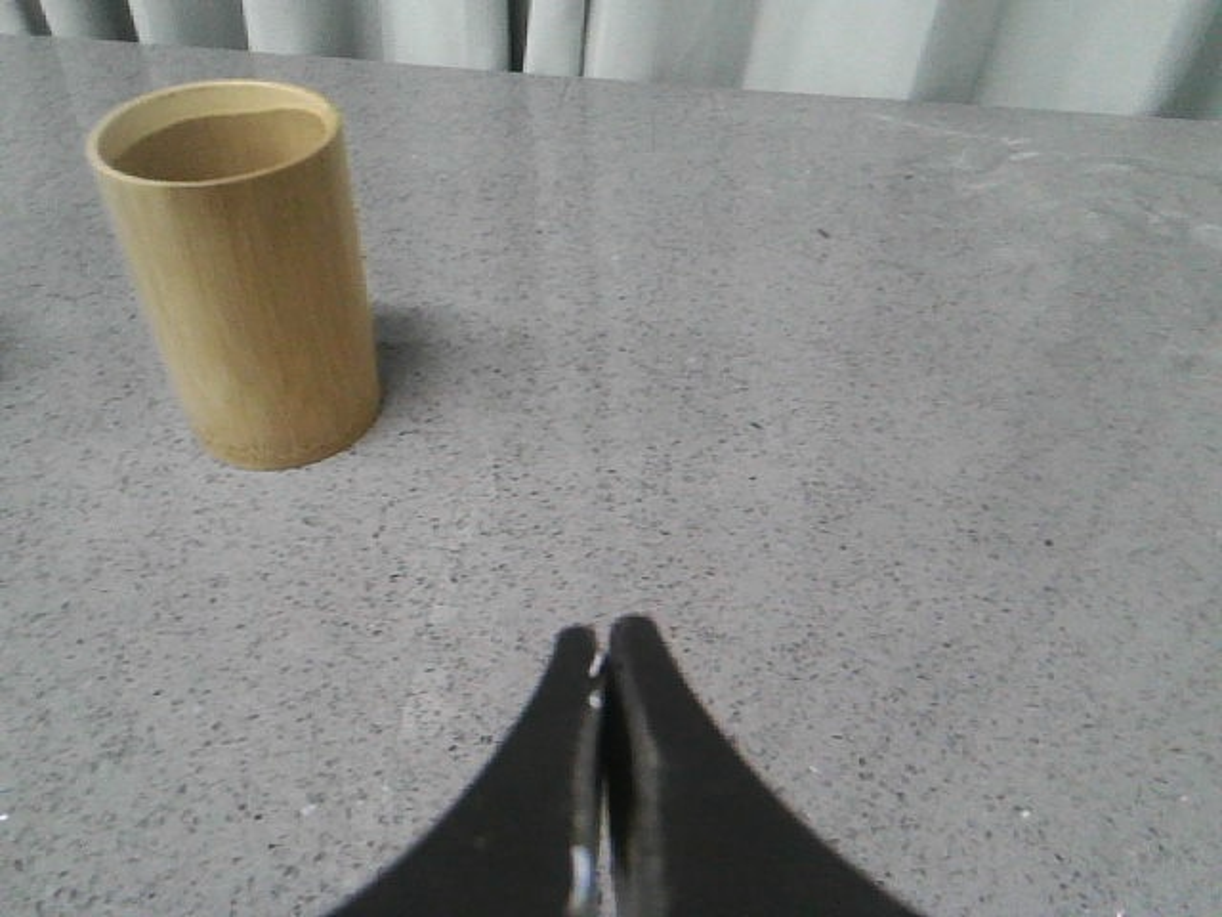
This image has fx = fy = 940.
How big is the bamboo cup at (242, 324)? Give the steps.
True span ≈ 14.4 cm
Edge pixels: (205, 83), (265, 466)
Apparent span = √((265 - 205)² + (466 - 83)²) = 388 px
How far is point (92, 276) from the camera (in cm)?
47.4
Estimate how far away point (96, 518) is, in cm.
35.9
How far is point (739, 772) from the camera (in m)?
0.080
